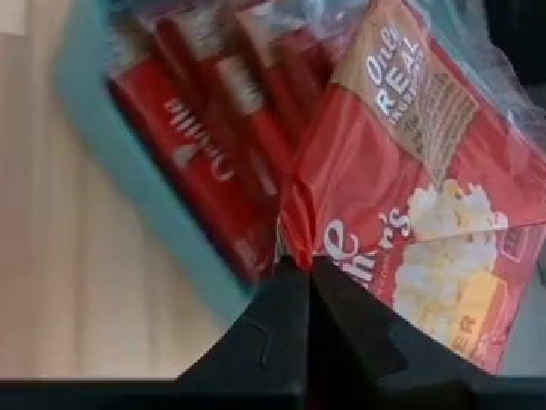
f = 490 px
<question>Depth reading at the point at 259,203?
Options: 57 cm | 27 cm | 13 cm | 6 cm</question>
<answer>27 cm</answer>
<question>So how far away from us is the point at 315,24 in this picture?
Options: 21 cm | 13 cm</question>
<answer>21 cm</answer>
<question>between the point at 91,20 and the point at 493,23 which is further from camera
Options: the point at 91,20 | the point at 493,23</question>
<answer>the point at 493,23</answer>
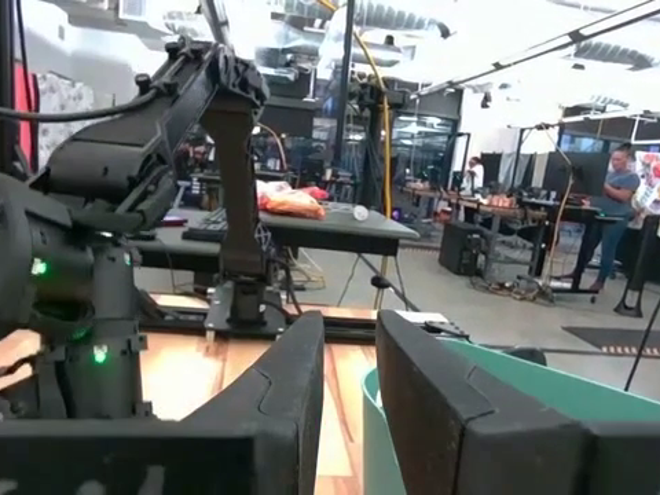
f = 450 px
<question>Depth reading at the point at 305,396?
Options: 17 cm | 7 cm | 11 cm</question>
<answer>7 cm</answer>
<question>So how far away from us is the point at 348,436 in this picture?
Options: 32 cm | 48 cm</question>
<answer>48 cm</answer>
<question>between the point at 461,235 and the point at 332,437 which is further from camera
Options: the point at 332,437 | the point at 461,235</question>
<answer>the point at 461,235</answer>
